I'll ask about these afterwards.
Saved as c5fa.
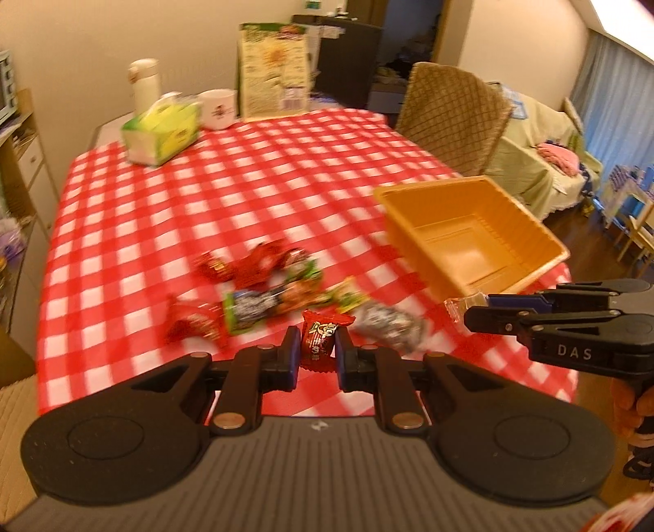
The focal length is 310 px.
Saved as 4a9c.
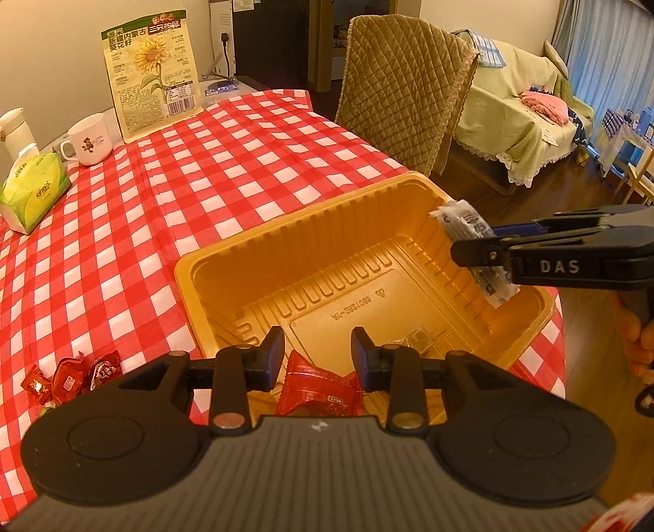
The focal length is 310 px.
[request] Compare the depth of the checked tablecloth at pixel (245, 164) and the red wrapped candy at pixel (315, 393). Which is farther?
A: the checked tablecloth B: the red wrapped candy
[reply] A: the checked tablecloth
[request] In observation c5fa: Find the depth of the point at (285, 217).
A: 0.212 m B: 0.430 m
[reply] B: 0.430 m
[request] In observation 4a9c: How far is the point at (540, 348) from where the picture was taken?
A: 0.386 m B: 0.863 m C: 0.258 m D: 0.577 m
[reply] C: 0.258 m
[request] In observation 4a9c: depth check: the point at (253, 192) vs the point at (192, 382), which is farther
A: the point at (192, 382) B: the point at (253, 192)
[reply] B: the point at (253, 192)
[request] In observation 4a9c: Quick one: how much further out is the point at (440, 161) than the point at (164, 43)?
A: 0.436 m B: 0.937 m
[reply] A: 0.436 m
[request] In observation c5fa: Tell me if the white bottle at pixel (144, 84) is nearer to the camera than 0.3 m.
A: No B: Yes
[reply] A: No
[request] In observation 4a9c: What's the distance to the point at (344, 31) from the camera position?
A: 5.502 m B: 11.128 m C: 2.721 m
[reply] C: 2.721 m
